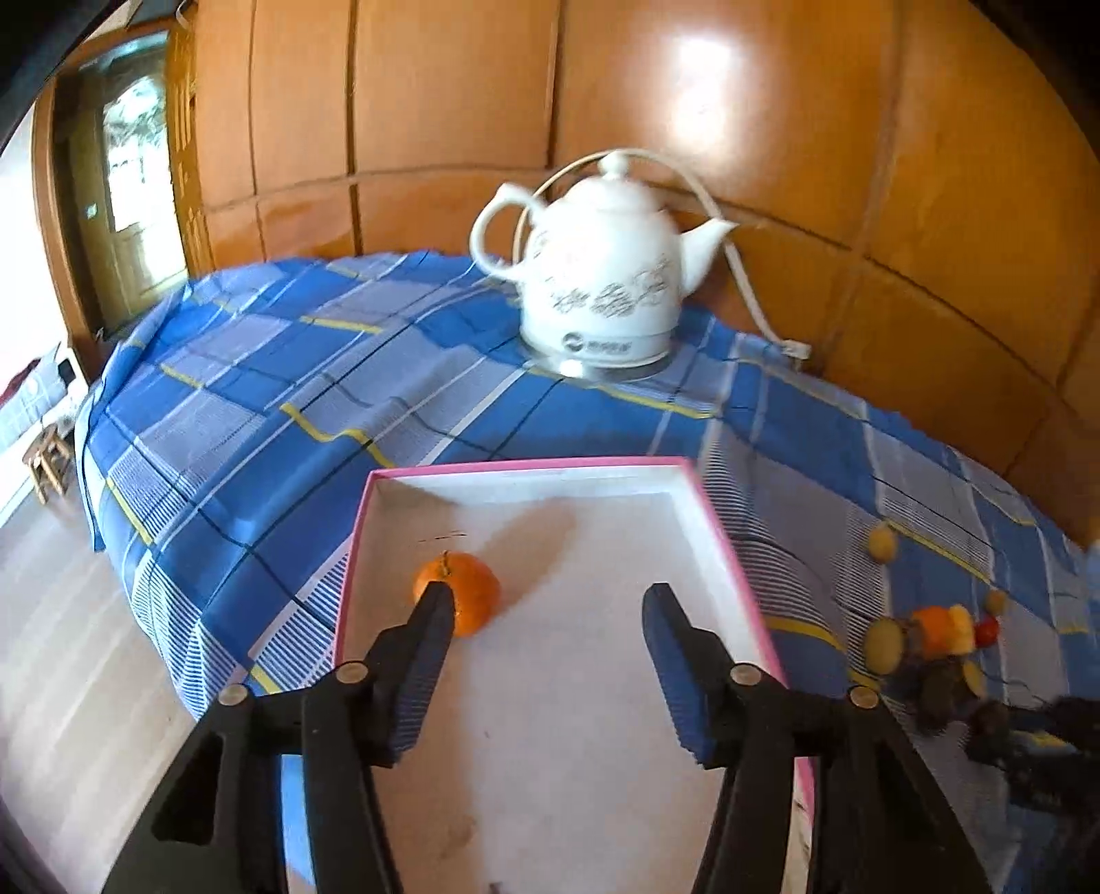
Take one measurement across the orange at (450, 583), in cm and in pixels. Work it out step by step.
Actual span ≈ 3.8 cm
Endpoints: (426, 563), (492, 617)
Span in pixels = √((492 − 426)² + (617 − 563)²) = 85 px
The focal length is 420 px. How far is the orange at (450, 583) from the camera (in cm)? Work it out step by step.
Depth = focal length × actual span / span in pixels = 420 × 3.8 / 85 = 18.8 cm
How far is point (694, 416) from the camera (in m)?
0.317
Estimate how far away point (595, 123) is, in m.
0.371
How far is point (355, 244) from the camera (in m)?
0.641
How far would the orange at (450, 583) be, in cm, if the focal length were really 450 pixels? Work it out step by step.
Depth = focal length × actual span / span in pixels = 450 × 3.8 / 85 = 20.1 cm
